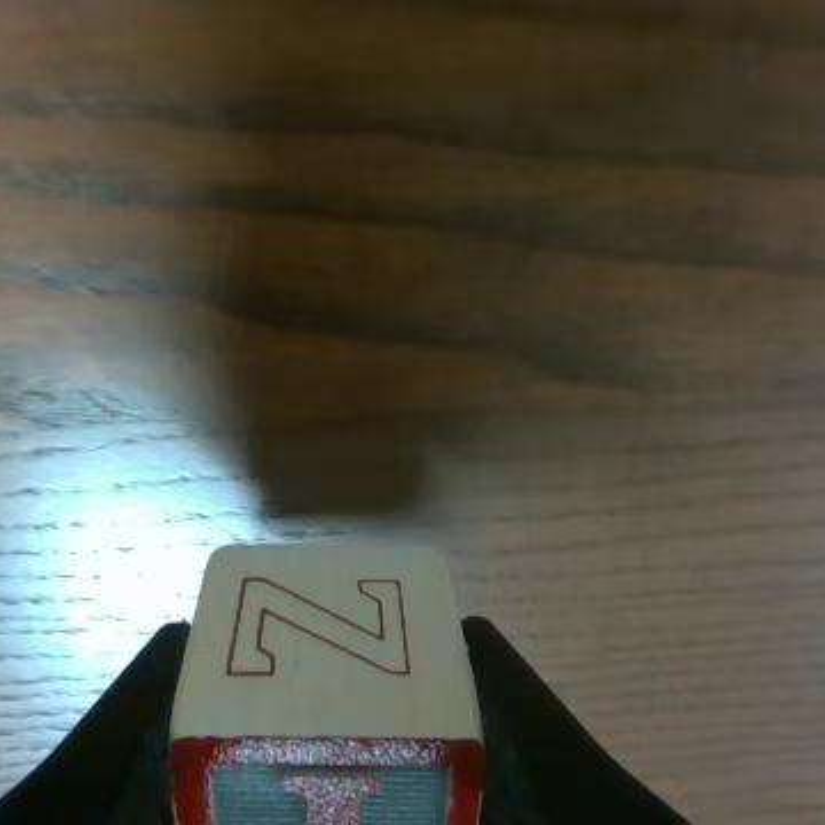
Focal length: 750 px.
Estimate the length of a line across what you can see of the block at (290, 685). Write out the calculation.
Real size ≈ 3.0 cm
Edges: (179, 685), (473, 685)
Size in the image = 473 - 179 = 294 px
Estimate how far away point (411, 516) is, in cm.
12.6
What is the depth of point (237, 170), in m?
0.11
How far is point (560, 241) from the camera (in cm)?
11.3
